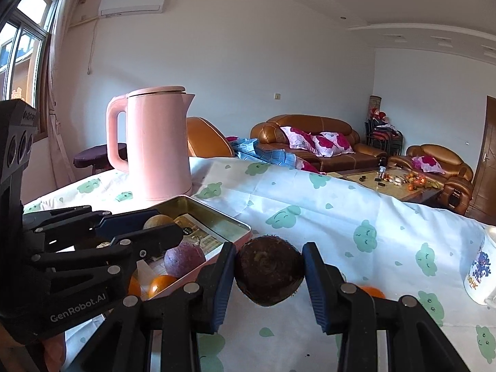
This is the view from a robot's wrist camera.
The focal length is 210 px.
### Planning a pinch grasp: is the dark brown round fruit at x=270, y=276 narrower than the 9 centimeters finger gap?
yes

